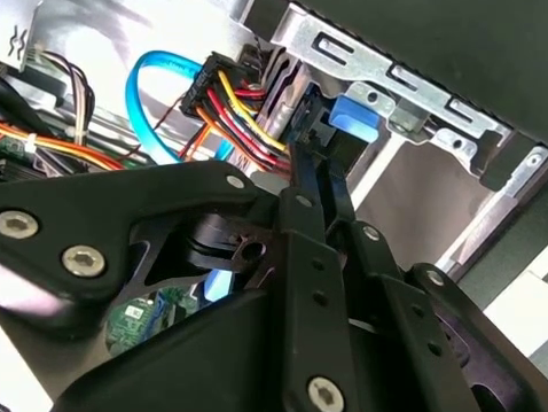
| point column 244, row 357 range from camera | 7 cm |
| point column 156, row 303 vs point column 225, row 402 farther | point column 156, row 303 |
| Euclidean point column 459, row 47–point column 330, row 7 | 4 cm |
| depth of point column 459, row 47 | 13 cm |
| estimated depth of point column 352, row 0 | 12 cm |
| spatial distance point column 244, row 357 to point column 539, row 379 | 6 cm |
